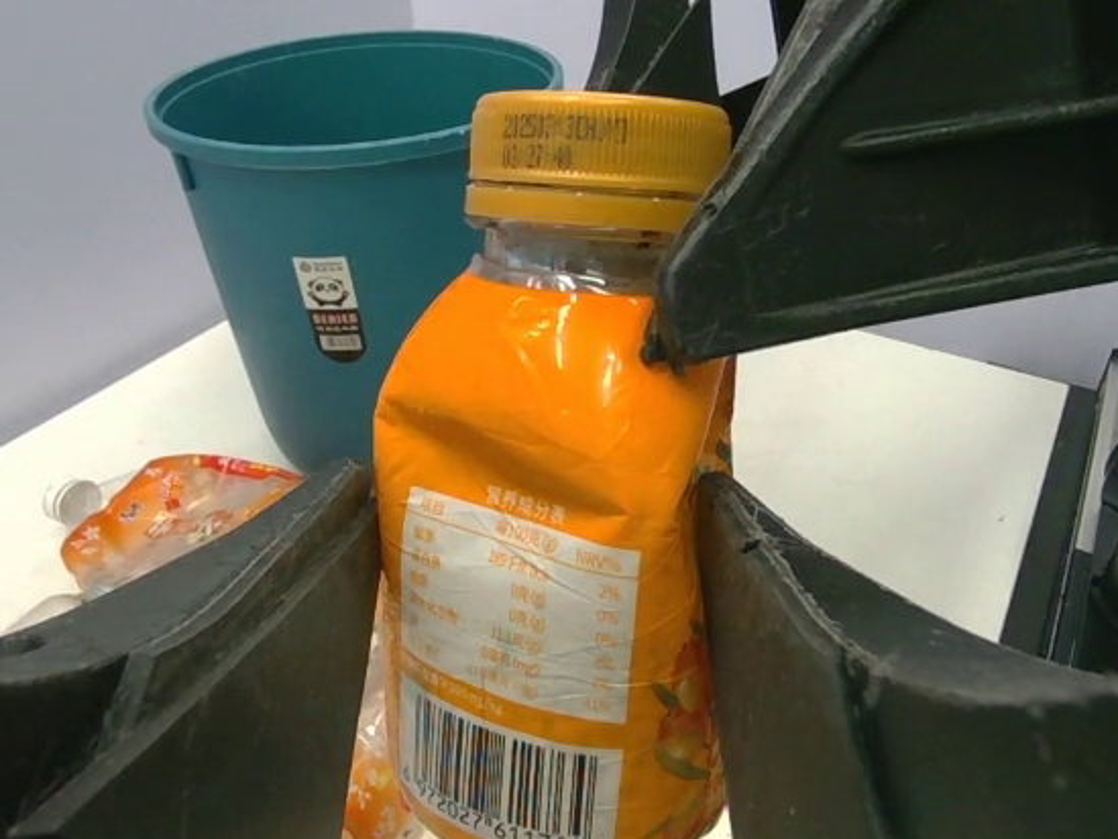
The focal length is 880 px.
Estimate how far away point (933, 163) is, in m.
0.121
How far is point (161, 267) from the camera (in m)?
0.776
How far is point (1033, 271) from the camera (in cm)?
12.2
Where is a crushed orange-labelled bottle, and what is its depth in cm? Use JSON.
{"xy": [548, 440], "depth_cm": 11.6}
